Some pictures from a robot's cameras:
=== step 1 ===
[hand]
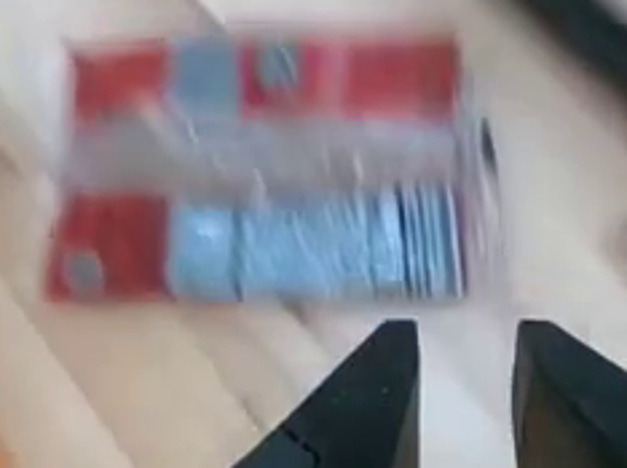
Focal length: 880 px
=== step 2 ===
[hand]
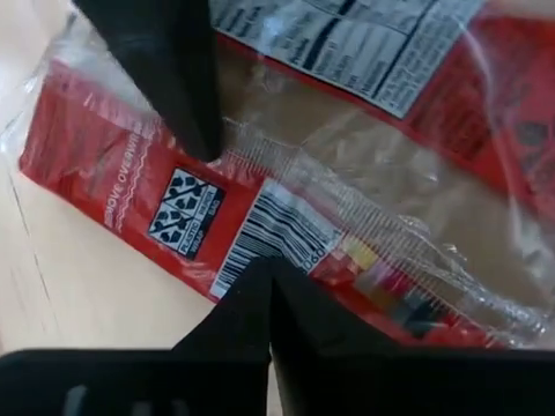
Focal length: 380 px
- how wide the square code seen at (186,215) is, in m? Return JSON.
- {"result_m": 0.02}
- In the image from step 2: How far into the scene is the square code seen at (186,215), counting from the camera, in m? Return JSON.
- {"result_m": 0.14}
